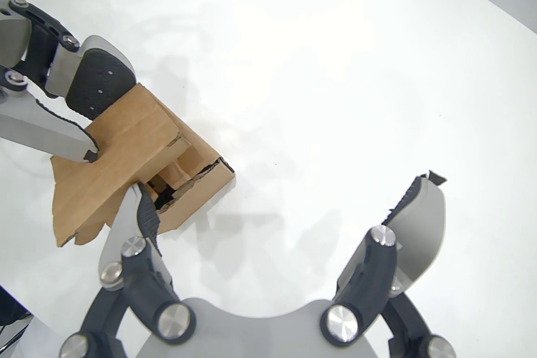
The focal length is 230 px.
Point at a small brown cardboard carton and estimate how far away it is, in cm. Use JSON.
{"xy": [145, 144], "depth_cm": 12.4}
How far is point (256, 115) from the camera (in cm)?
23.7
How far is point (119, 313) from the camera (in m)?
0.075
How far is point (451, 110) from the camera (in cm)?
23.8
